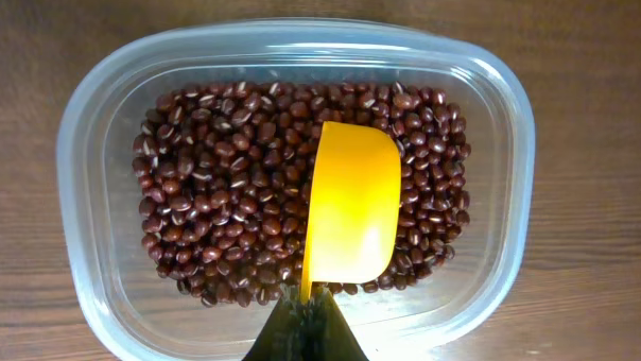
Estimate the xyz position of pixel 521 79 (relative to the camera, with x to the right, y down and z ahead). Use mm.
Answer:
(121, -61, 209)

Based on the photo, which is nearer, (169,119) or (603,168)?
(169,119)

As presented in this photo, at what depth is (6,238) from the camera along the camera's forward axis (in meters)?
0.159

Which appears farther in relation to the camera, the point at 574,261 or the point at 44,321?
the point at 574,261

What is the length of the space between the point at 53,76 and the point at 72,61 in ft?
0.037

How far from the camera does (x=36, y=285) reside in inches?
6.54

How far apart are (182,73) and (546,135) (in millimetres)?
218

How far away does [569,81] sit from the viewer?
0.218 meters

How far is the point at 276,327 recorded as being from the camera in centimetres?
6.9

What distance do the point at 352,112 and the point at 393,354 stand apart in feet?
0.541

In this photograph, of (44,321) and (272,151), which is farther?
(44,321)

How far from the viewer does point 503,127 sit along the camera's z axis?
20.6 centimetres

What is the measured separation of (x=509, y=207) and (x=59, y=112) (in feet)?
0.830

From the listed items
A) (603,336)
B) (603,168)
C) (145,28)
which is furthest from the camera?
(603,336)

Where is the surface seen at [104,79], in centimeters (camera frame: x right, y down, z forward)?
(-9.7, -4.5, 15.0)

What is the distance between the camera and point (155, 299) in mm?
182

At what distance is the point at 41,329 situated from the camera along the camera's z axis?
0.171m

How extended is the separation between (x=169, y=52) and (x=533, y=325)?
0.289 meters

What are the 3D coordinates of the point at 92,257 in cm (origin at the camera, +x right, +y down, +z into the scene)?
(-11.0, 3.7, 16.3)

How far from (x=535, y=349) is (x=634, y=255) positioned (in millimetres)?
101

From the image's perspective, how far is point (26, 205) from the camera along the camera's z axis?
0.521 feet

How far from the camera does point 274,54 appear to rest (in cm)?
16.1

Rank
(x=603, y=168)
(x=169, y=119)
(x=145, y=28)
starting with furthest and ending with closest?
(x=603, y=168)
(x=145, y=28)
(x=169, y=119)
